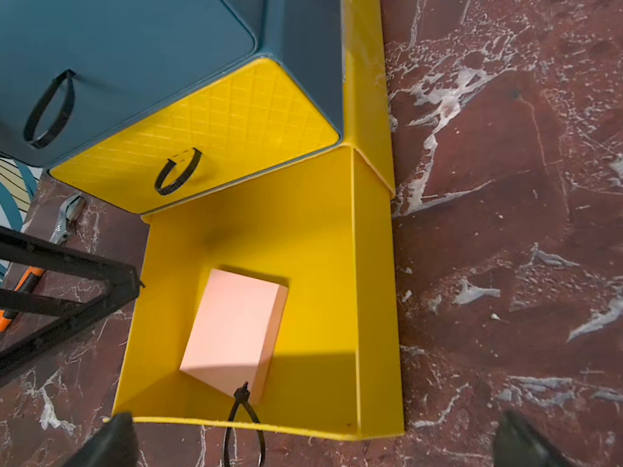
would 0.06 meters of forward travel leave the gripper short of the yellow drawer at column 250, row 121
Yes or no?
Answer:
Yes
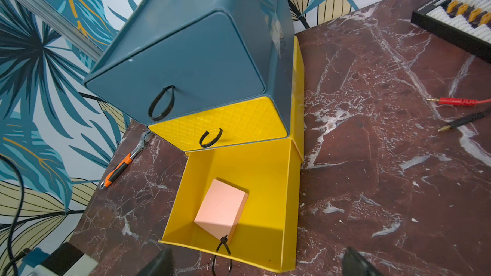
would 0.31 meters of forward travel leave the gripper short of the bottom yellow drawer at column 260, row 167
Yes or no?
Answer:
No
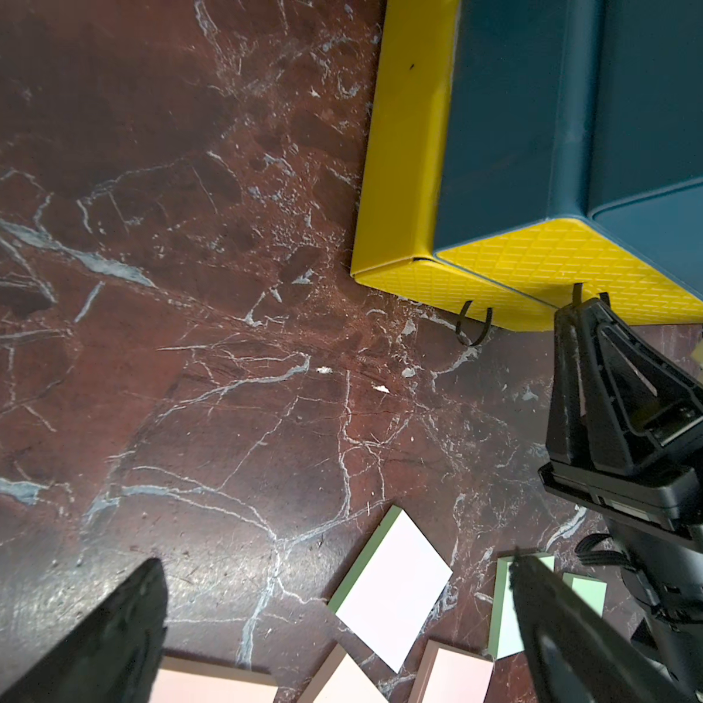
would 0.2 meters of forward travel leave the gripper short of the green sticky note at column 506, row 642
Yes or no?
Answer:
No
